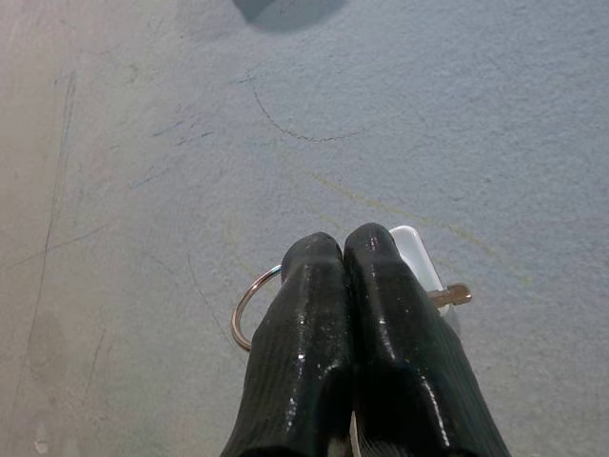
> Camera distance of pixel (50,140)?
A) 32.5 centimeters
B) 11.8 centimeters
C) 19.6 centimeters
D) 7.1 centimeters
A
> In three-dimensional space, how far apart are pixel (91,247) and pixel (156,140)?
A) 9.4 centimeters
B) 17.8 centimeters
A
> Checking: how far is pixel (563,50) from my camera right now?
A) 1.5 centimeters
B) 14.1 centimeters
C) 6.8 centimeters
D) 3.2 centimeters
B
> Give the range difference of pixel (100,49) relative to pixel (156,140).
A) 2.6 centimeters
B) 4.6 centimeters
B
